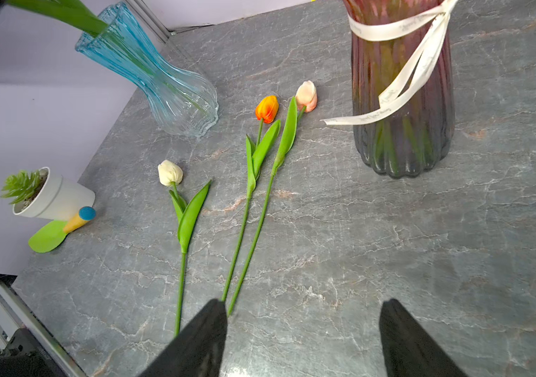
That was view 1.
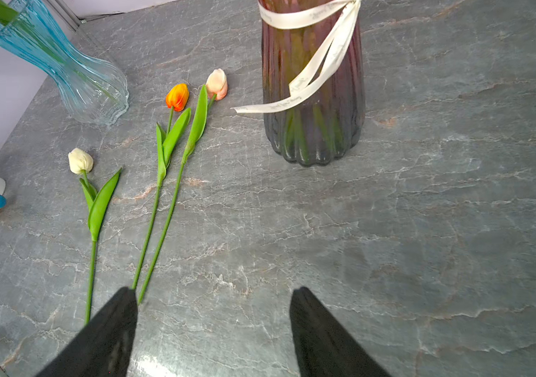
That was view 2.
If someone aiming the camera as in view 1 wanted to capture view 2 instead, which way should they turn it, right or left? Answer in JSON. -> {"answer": "right"}
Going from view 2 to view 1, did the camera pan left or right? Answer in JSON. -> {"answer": "left"}
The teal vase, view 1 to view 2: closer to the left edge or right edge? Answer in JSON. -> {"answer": "left edge"}
